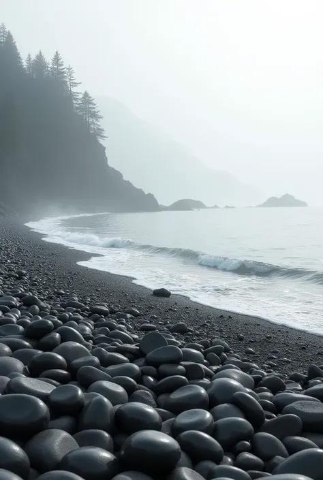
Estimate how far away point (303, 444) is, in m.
2.471
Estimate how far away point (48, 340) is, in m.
3.531
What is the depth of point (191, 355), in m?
3.766
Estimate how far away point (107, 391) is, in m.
2.682
